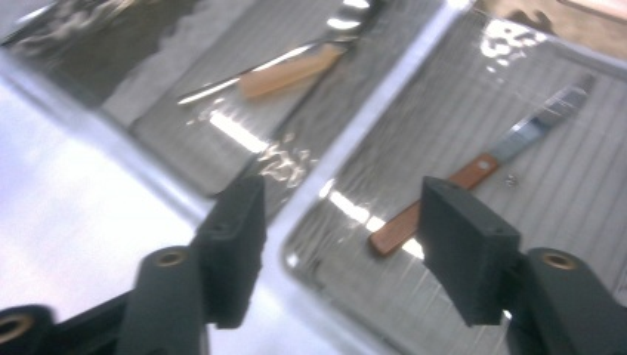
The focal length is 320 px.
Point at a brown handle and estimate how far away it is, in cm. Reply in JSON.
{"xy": [258, 83], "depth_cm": 24.6}
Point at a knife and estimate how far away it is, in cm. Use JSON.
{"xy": [567, 101], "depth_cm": 22.9}
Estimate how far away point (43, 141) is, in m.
0.272
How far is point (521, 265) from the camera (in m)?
0.067
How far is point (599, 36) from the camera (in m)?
0.230
